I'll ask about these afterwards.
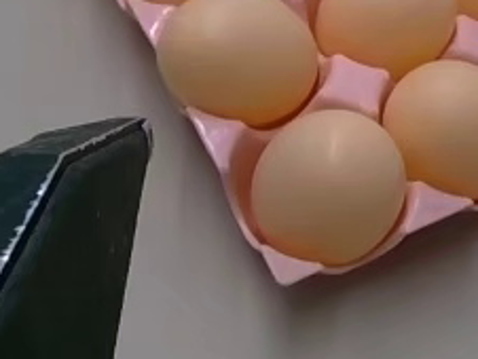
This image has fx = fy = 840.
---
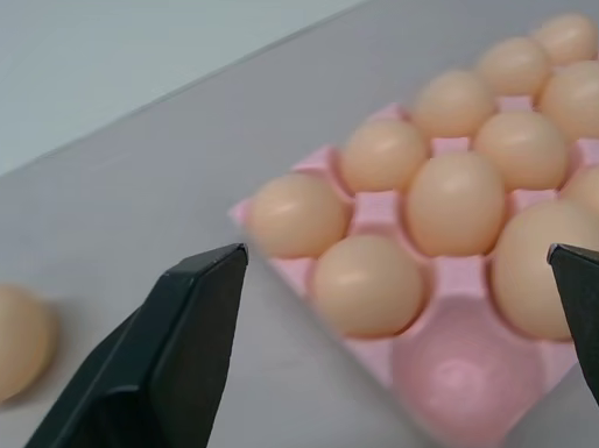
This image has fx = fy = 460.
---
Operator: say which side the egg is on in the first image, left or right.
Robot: Right.
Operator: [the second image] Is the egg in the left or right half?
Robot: Right.
